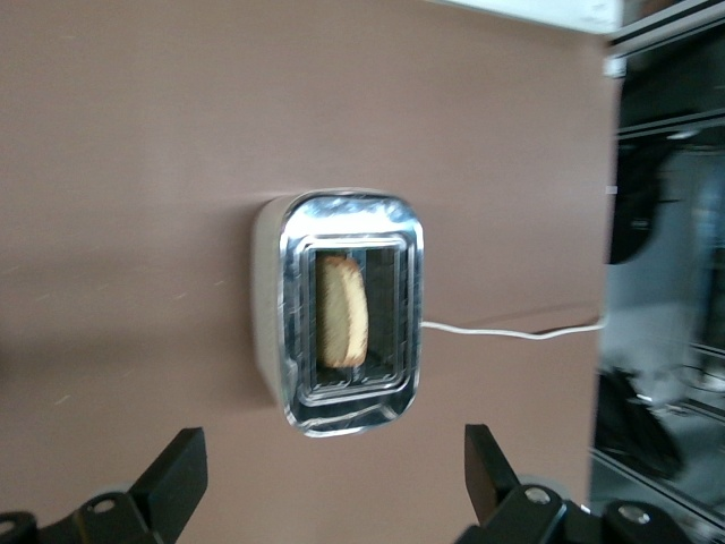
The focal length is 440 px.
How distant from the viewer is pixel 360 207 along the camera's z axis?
1.397 feet

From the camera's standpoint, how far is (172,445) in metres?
0.134

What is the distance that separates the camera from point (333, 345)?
0.419 m

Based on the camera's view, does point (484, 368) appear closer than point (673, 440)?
Yes

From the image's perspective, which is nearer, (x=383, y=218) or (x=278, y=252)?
(x=278, y=252)

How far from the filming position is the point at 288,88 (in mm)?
561

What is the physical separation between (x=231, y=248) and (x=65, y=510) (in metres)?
0.368

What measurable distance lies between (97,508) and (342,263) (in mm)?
323

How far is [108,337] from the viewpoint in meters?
0.515

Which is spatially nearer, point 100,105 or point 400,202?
point 400,202

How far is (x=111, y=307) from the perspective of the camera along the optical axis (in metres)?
0.512

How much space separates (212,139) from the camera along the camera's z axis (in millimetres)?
534

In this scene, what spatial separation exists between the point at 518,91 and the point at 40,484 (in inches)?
33.23

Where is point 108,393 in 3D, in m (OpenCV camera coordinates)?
(-0.309, 0.144, 0.522)

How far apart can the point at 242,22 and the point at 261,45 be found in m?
0.033

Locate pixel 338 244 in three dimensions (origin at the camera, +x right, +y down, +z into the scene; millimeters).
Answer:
(-26, -28, 421)

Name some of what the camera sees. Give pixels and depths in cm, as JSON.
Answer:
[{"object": "toaster", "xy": [278, 307], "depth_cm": 41.3}]

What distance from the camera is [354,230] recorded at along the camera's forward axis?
1.395ft
